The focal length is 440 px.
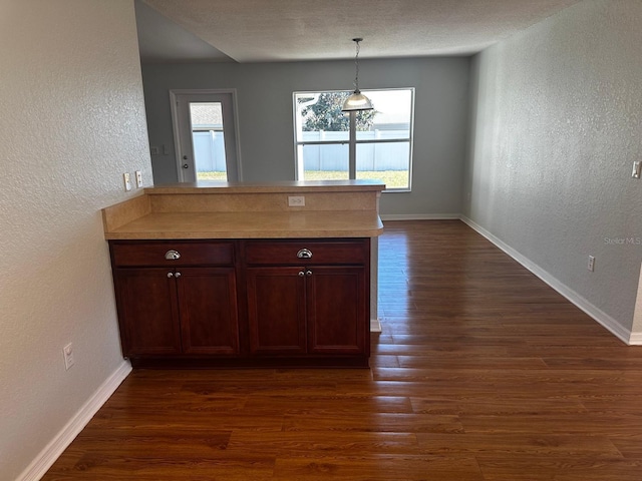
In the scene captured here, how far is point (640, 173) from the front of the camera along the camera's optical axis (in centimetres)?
271

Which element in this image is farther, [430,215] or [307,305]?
[430,215]

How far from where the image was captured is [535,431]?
2031 millimetres

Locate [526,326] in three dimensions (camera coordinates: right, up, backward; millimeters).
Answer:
(1463, -612, -3145)

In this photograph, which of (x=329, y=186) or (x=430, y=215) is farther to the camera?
(x=430, y=215)

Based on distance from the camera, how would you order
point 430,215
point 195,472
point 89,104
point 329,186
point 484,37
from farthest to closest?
point 430,215, point 484,37, point 329,186, point 89,104, point 195,472

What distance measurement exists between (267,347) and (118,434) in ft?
2.76

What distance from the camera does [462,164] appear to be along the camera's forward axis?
6.87 meters

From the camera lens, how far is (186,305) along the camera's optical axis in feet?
8.09

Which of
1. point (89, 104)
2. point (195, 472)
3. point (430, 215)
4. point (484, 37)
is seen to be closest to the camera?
point (195, 472)

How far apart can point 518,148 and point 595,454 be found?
3549mm

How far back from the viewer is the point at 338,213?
2746mm

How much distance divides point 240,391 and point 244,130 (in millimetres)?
5091

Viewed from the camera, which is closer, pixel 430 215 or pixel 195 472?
pixel 195 472

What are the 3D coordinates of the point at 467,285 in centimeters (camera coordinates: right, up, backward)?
(134, -41, -401)

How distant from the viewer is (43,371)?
186 centimetres

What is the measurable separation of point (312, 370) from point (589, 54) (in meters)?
3.06

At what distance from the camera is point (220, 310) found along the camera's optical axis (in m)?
2.48

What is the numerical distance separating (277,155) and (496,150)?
10.5ft

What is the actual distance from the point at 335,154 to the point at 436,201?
5.83 feet

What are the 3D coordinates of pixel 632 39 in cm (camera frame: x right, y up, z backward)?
(197, 128, -279)

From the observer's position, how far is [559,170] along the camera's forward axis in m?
3.80

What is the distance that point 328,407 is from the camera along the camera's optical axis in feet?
7.32
